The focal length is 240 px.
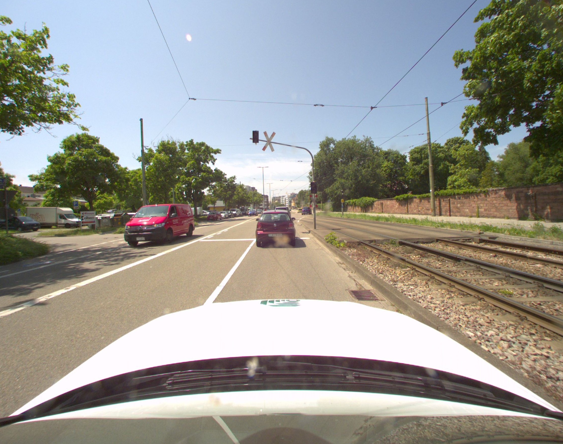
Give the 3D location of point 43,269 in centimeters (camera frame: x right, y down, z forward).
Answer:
(-696, 136, 711)

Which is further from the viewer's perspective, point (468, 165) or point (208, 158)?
point (468, 165)

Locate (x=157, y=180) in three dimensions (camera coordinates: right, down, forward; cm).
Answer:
(-1255, -418, 2419)

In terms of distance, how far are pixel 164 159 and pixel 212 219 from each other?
48.8 feet

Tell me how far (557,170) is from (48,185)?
267ft

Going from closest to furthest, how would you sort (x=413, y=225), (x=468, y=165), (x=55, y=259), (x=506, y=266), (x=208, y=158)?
(x=506, y=266) → (x=55, y=259) → (x=413, y=225) → (x=208, y=158) → (x=468, y=165)

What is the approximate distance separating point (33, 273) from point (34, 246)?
596cm

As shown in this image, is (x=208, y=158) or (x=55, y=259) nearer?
(x=55, y=259)

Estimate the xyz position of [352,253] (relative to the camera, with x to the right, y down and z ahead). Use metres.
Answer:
(2.27, 0.99, 7.95)

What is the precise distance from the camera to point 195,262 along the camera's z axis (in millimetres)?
7188

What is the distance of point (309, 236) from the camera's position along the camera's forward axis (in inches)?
511

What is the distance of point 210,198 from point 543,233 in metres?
43.6

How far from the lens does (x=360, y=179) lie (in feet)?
168

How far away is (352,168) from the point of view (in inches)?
2029

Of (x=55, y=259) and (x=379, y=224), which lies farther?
(x=379, y=224)

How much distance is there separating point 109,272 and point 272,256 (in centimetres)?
438

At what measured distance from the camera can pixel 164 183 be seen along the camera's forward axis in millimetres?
24432

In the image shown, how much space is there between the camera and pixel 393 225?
16.7 meters

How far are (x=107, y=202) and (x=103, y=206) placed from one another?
3.66 ft

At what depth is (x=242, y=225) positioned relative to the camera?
23.9m

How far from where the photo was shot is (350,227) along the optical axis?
16.6 metres

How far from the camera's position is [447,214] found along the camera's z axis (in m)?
21.3

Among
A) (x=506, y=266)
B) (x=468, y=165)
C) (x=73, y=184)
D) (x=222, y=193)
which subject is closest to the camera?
(x=506, y=266)
